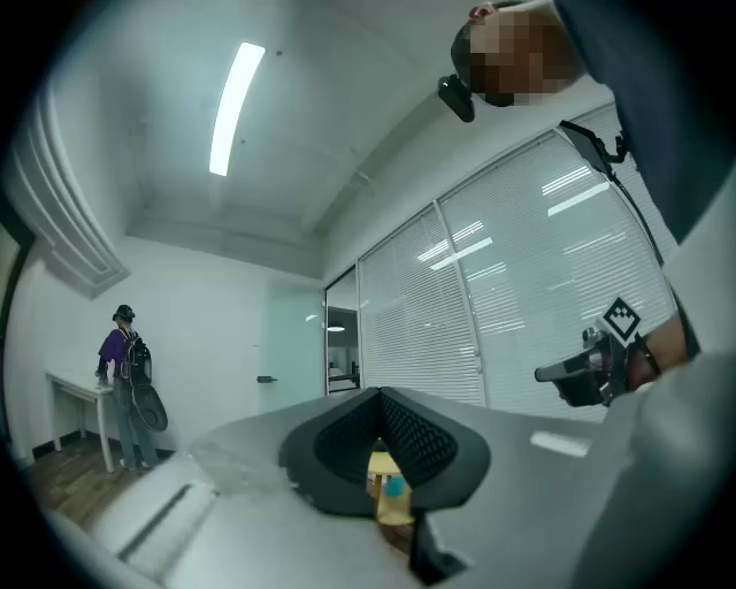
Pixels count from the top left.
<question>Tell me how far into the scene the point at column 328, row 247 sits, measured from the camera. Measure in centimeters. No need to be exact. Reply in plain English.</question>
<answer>The distance from the camera to the point at column 328, row 247 is 279 cm.</answer>
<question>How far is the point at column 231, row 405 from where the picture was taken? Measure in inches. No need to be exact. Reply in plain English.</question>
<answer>From where the picture was taken, the point at column 231, row 405 is about 56 in away.</answer>
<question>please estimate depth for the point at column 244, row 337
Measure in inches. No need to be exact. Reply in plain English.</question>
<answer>The point at column 244, row 337 appears at a camera distance of 70 in.</answer>
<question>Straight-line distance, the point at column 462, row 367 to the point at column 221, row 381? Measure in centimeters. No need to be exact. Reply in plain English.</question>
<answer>The straight-line distance between the point at column 462, row 367 and the point at column 221, row 381 is 233 cm.</answer>
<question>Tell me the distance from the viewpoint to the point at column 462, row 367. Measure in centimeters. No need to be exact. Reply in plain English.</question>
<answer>From the viewpoint of this photo, the point at column 462, row 367 is 95 cm away.</answer>
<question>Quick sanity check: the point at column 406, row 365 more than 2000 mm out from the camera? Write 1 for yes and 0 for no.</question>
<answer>0</answer>
